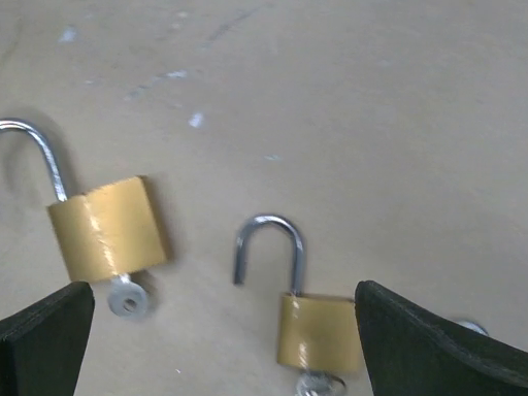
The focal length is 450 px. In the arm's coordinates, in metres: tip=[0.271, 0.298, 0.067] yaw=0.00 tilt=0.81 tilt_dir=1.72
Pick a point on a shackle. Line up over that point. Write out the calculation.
Shackle: at (266, 219)
Going straight down, the gripper lands at: (243, 266)
Gap right in the image ≈ 0.011 m
Gap up in the image ≈ 0.022 m
Image right, in the arm's axes = (cos(yaw), sin(yaw)) = (cos(0.00), sin(0.00)) = (1.000, 0.000)
Image up, in the arm's axes = (-sin(yaw), cos(yaw)) = (0.000, 1.000)
Move = gap right × image right + gap up × image up = 0.011 × (1.000, 0.000) + 0.022 × (0.000, 1.000) = (0.011, 0.022) m
New position = tip + move = (0.271, 0.298) + (0.011, 0.022) = (0.282, 0.320) m
Distance to move = √(0.011² + 0.022²) = 0.025 m
Lined up before the move (within 0.02 m)? 0.025 ≥ 0.02, so no
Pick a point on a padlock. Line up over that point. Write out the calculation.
Padlock: at (111, 239)
Going straight down, the gripper lands at: (243, 266)
Gap right in the image ≈ -0.056 m
Gap up in the image ≈ 0.013 m
Image right, in the arm's axes = (cos(yaw), sin(yaw)) = (cos(0.00), sin(0.00)) = (1.000, 0.000)
Image up, in the arm's axes = (-sin(yaw), cos(yaw)) = (0.000, 1.000)
Move = gap right × image right + gap up × image up = -0.056 × (1.000, 0.000) + 0.013 × (0.000, 1.000) = (-0.056, 0.013) m
New position = tip + move = (0.271, 0.298) + (-0.056, 0.013) = (0.215, 0.311) m
Distance to move = √((-0.056)² + 0.013²) = 0.057 m
Lined up before the move (within 0.02 m)? 0.057 ≥ 0.02, so no
